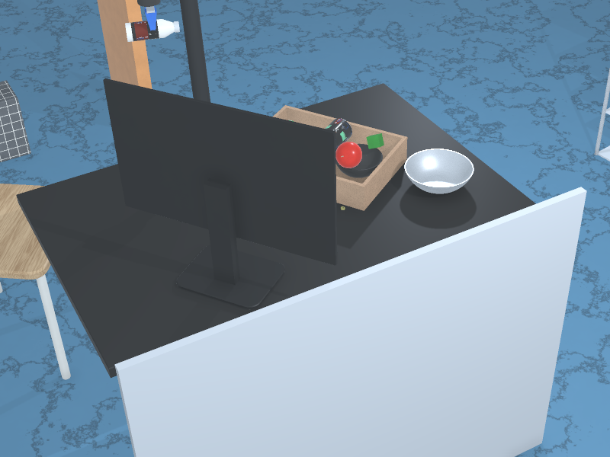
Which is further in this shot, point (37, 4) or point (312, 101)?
point (37, 4)

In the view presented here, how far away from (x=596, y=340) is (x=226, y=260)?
152.1cm

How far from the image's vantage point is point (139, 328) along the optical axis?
2.172 m

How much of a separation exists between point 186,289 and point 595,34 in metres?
3.361

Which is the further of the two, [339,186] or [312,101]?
[312,101]

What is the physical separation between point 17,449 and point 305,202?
1412mm

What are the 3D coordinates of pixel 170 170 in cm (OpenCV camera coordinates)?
(-30.1, -12.9, 218.1)

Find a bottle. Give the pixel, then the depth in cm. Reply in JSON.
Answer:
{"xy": [145, 30], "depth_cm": 266.0}

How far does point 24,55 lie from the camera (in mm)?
4933

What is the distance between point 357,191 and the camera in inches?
97.14

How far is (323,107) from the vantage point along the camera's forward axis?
9.530ft

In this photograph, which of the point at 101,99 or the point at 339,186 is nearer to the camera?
the point at 339,186

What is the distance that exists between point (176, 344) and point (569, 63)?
329.8cm

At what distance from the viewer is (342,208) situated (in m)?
2.503

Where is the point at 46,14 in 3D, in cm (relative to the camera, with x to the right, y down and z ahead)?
(-140.8, -116.7, 530.9)

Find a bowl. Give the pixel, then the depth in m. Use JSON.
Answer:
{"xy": [438, 170], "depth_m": 2.611}

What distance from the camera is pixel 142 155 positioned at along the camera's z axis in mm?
2192

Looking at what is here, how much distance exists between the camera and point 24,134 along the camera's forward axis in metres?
4.137

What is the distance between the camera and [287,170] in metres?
2.023
